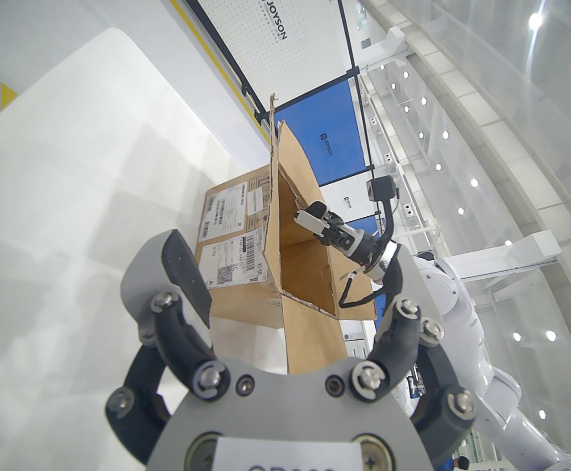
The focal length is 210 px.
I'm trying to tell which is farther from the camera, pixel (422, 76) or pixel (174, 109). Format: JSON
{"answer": "pixel (422, 76)"}

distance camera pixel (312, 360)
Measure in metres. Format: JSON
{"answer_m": 0.280}

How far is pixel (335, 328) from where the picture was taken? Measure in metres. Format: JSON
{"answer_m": 0.445}

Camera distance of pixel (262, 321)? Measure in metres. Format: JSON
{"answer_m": 0.446}

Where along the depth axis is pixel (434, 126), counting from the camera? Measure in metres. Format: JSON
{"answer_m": 6.399}

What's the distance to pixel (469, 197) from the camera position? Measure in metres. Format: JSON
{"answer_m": 5.840}

